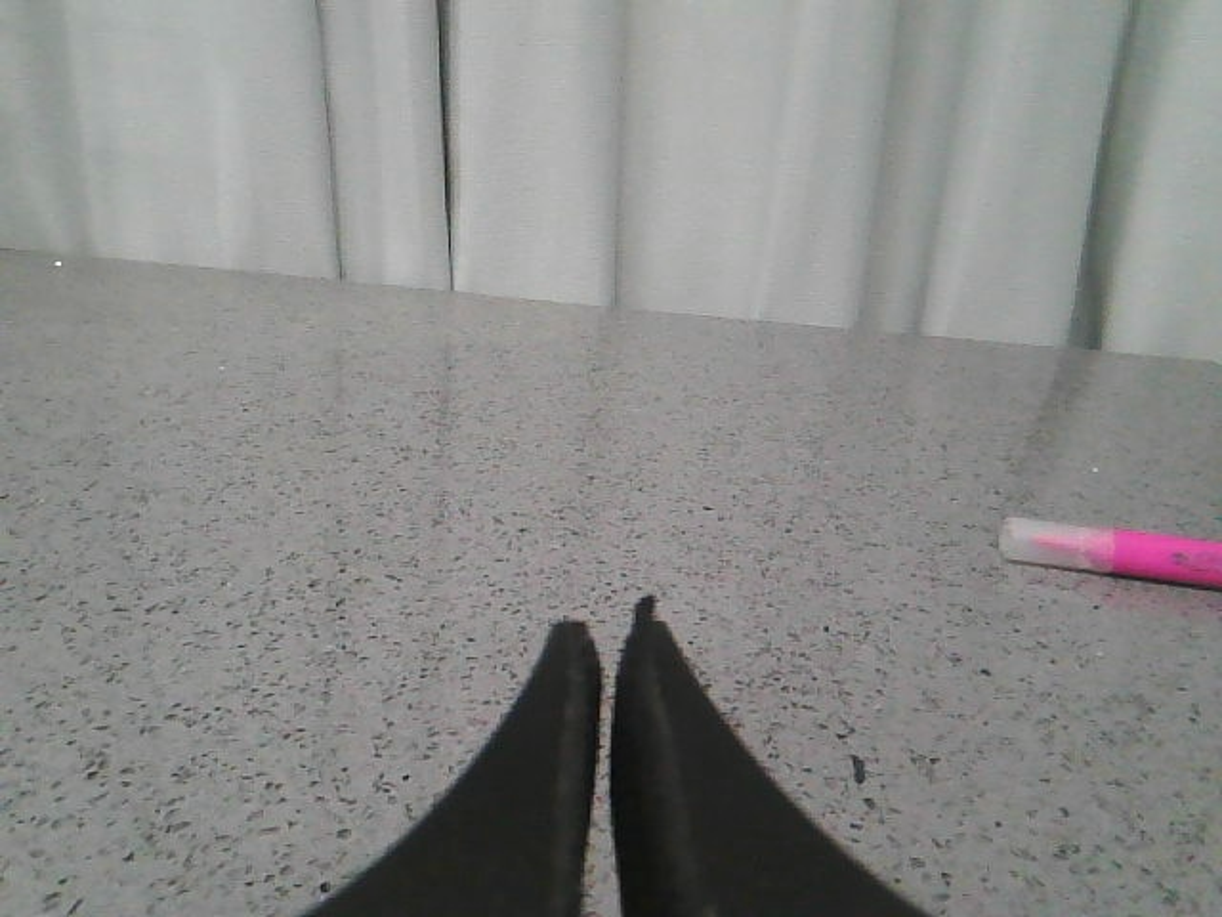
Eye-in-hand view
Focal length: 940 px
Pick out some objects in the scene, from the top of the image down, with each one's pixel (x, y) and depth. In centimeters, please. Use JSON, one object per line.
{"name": "white curtain", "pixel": [1016, 170], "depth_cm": 56.5}
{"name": "pink marker", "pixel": [1159, 556], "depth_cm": 32.9}

